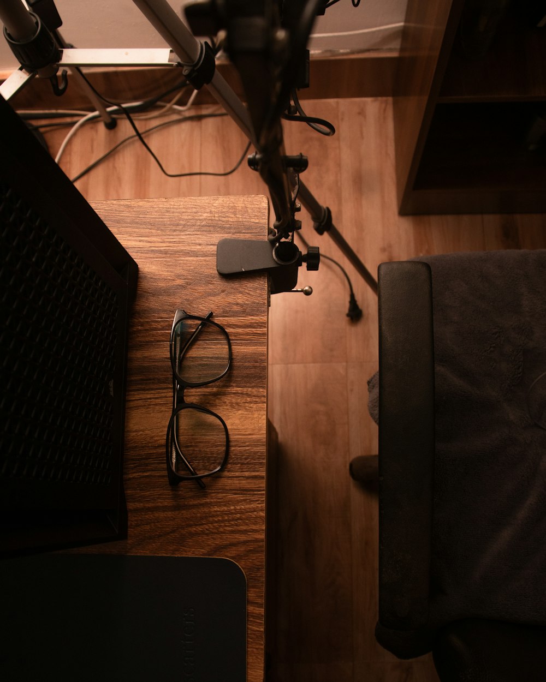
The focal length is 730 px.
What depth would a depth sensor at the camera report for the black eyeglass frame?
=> approximately 60.4 cm
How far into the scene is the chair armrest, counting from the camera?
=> approximately 56.1 cm
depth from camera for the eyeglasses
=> approximately 61.5 cm
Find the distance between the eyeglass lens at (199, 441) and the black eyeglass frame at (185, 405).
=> approximately 3.2 cm
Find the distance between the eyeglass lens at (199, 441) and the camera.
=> approximately 60.9 cm
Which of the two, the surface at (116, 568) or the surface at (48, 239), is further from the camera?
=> the surface at (116, 568)
